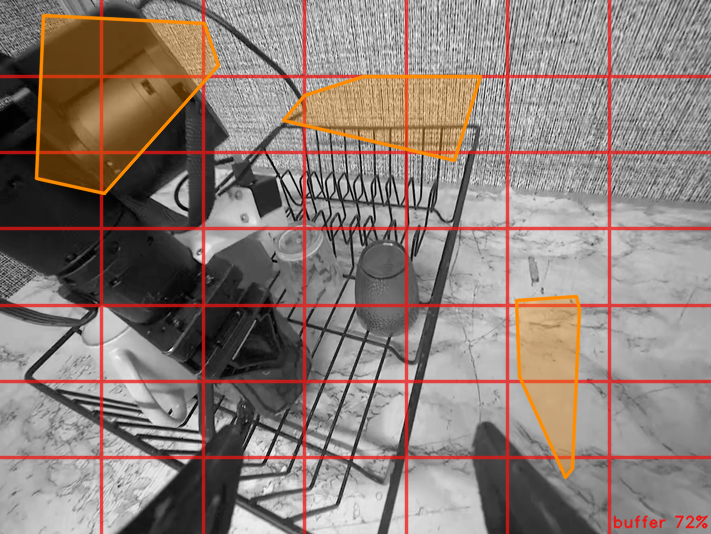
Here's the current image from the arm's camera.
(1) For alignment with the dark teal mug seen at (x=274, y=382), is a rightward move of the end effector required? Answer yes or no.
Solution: no
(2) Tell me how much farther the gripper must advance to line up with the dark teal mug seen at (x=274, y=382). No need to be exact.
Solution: 5in
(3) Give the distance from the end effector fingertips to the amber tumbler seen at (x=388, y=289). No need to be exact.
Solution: 8in
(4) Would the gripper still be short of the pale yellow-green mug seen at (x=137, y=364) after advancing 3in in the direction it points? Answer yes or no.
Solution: yes
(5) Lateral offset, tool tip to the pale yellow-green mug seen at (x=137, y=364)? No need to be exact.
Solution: left 8in
